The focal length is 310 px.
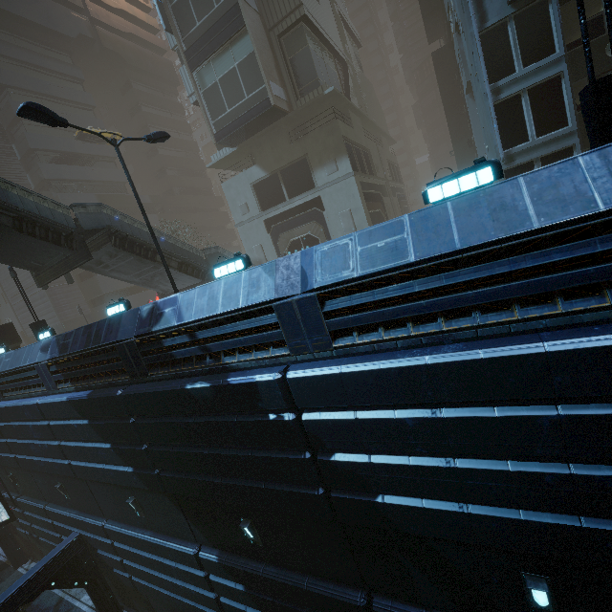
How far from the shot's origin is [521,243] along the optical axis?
13.9ft

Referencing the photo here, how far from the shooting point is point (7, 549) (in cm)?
2084

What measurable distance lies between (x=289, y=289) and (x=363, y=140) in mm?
26989

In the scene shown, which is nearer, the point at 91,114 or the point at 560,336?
the point at 560,336

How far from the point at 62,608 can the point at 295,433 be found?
71.7 feet

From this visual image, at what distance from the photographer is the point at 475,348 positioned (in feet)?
14.8

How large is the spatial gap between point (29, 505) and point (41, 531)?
1924 mm

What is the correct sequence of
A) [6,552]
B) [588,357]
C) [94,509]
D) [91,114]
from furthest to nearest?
[91,114] > [6,552] > [94,509] > [588,357]

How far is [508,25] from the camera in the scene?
13.3 metres

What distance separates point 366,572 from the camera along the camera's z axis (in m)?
7.09

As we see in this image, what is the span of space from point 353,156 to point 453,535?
25283 millimetres

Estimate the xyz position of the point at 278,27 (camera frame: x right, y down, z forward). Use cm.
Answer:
(-198, -2025, 2223)

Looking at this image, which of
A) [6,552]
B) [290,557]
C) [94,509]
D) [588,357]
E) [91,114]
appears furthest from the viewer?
[91,114]

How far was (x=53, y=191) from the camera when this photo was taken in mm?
31500

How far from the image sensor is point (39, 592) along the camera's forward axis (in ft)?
43.5

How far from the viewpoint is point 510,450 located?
459 cm

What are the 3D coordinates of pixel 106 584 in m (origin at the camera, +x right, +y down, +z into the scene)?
(-9.84, 13.76, 15.10)

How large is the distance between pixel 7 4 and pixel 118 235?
3635 centimetres

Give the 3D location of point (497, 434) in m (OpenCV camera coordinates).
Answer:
(2.88, 1.93, 4.60)

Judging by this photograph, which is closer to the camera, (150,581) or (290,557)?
(290,557)

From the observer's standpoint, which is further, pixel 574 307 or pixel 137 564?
pixel 137 564

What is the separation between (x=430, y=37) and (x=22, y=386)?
143ft

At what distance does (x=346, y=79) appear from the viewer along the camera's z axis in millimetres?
28562
